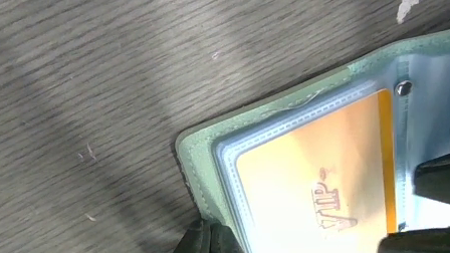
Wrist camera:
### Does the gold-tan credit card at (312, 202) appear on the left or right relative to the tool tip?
right

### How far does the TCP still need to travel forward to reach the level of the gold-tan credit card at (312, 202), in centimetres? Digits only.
0.8

